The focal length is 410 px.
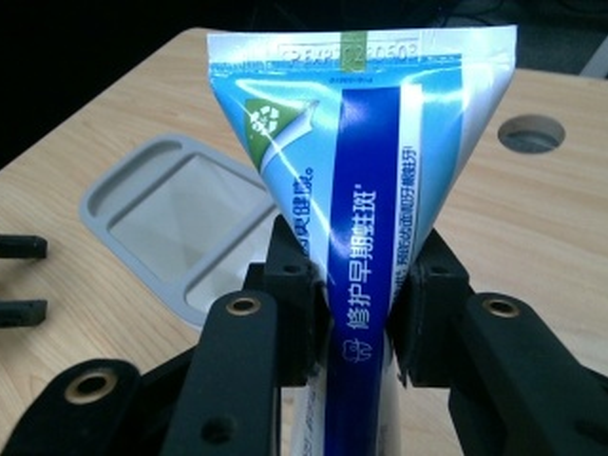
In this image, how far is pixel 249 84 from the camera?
8.0 cm

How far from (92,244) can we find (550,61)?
5.003 feet

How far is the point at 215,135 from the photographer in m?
0.446

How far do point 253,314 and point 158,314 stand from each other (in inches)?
10.88

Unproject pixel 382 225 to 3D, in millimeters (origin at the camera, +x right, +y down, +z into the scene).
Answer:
(15, -1, 78)

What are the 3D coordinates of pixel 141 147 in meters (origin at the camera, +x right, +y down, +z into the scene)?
(-0.101, -0.051, 0.260)

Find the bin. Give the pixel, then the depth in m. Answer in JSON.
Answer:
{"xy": [179, 223], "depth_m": 0.220}

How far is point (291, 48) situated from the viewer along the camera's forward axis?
0.079 meters

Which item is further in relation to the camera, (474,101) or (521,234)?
(521,234)

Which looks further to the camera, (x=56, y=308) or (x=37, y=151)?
(x=37, y=151)

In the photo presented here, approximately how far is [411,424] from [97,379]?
0.207 metres

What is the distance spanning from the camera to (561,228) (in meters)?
0.273

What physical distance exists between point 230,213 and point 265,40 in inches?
5.58

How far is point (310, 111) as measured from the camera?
0.254ft

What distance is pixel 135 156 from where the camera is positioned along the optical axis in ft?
0.845

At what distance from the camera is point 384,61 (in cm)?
7.7

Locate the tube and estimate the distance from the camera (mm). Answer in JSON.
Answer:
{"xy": [360, 190], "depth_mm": 77}

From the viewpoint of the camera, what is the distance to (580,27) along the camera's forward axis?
143.0 centimetres

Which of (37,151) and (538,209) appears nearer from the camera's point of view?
(538,209)
